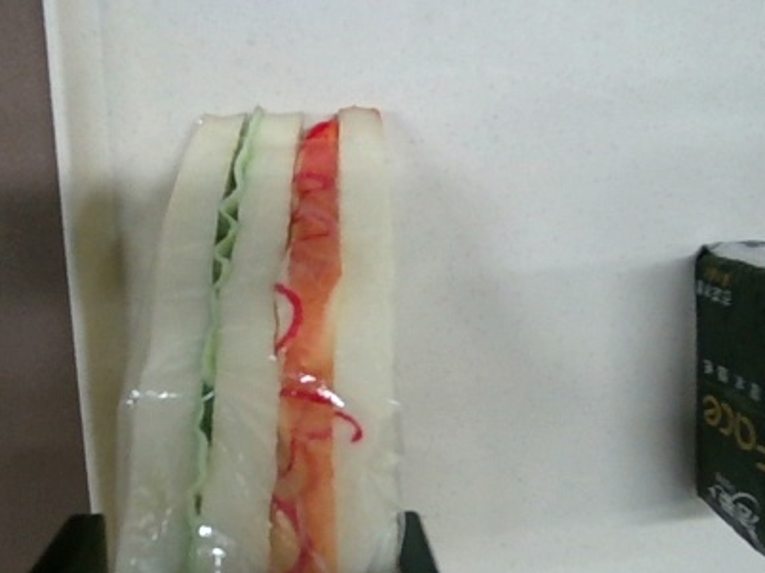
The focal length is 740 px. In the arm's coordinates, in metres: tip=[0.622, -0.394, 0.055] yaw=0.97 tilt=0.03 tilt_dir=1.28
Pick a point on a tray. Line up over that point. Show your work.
Tray: pixel (634, 50)
Where the gripper would land: (287, 535)
Gap right in the picture ≈ 0.093 m
Gap up in the picture ≈ 0.111 m
Picture right, in the arm's axes = (cos(yaw), sin(yaw)) = (cos(0.97), sin(0.97)) = (0.565, 0.825)
Picture up, in the arm's axes = (-sin(yaw), cos(yaw)) = (-0.825, 0.565)
Move = gap right × picture right + gap up × picture up = 0.093 × (0.565, 0.825) + 0.111 × (-0.825, 0.565) = (-0.039, 0.139) m
Target = tip + move = (0.622, -0.394) + (-0.039, 0.139) = (0.583, -0.255) m
Length of the move = √((-0.039)² + 0.139²) = 0.144 m
Lined up to begin with (within 0.02 m)? 0.144 ≥ 0.02, so no
